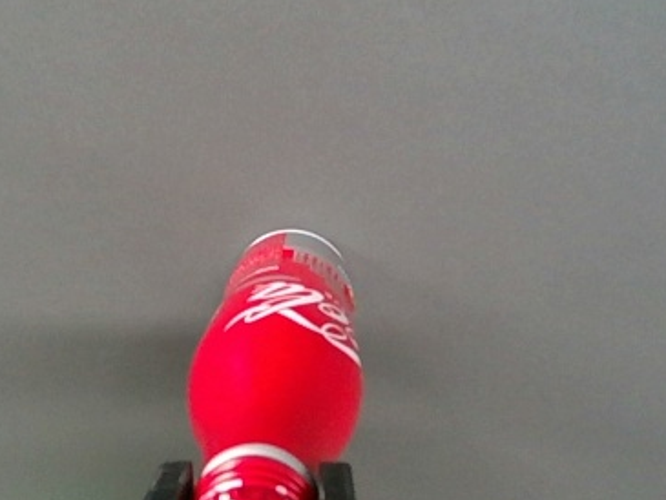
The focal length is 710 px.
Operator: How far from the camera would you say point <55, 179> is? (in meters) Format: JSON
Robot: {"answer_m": 0.306}
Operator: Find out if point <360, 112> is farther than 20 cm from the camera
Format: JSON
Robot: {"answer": true}
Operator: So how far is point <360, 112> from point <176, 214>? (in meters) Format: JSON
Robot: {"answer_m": 0.093}
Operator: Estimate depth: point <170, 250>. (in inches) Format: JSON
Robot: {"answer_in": 12.4}
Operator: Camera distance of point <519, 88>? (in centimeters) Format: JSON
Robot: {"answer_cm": 30.5}
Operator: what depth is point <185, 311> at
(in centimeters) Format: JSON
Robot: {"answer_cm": 32.3}
